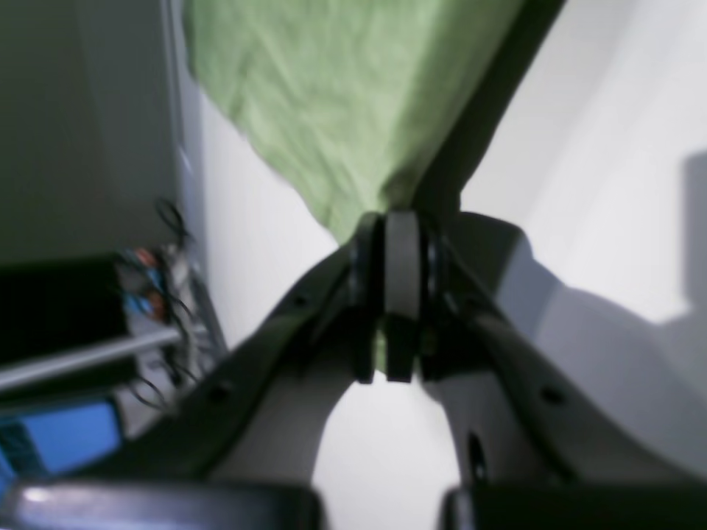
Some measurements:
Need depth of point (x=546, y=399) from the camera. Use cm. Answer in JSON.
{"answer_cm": 6.0}

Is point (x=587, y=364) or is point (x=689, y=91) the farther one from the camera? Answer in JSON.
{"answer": "point (x=587, y=364)"}

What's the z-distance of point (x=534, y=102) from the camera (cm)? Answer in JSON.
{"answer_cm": 9.7}

